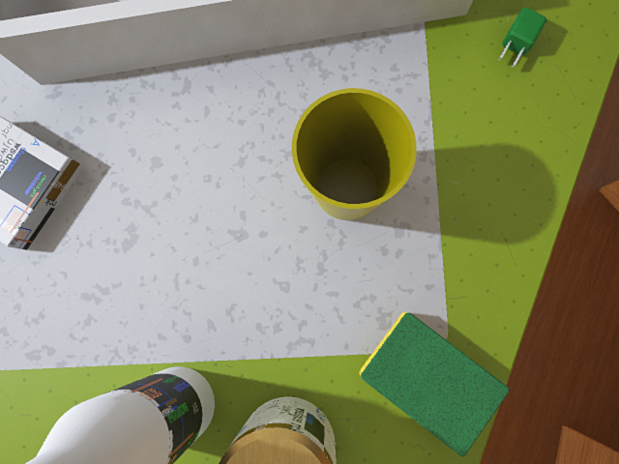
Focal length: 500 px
From where this photo was taken, how far away is the cup seen at column 353, row 151? (in meters) A rough figure will do. The cup seen at column 353, row 151 sits 0.41 metres from the camera.
What is the Euclidean distance between pixel column 286, row 400 and the box seen at column 7, row 182? (in meters) A rough figure will do. Taking depth into account, pixel column 286, row 400 and the box seen at column 7, row 182 are 0.28 metres apart.
Estimate the distance that separates the plug seen at column 523, row 33 and the sponge seen at column 433, row 383. (in meters) A rough figure will do. The distance from the plug seen at column 523, row 33 to the sponge seen at column 433, row 383 is 0.30 metres.
Find the depth of the plug seen at column 523, row 33. (in meters) A rough figure will do. From the lens, the plug seen at column 523, row 33 is about 0.41 metres away.
Is the gap between the camera and the box seen at column 7, row 182 smaller than 0.2 metres? (Y/N) N.
Range to the sponge seen at column 433, row 383? (in meters) A rough figure will do. The range from the camera to the sponge seen at column 433, row 383 is 0.38 metres.
Depth check: which is nearer the camera, pixel column 6, row 446 or pixel column 255, row 417? When pixel column 6, row 446 and pixel column 255, row 417 are compared by distance to the camera, the closer is pixel column 255, row 417.
